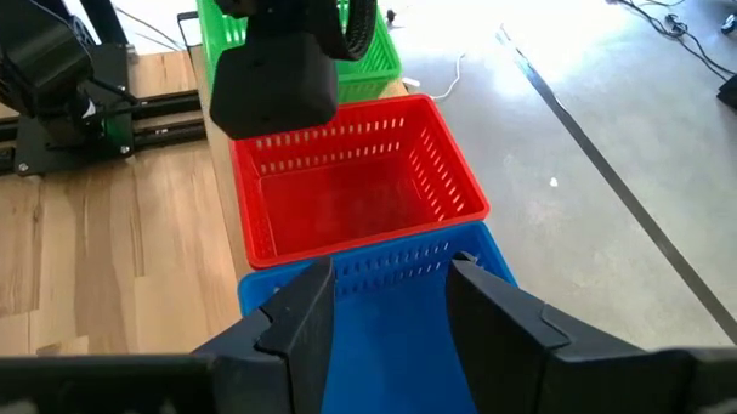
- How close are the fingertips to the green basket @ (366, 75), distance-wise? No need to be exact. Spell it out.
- Three hundred twenty-four millimetres.
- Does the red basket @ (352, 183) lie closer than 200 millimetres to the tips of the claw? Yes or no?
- No.
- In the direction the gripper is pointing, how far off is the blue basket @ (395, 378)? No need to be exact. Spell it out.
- One hundred five millimetres.
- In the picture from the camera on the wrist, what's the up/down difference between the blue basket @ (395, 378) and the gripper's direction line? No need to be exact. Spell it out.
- One hundred forty millimetres down.
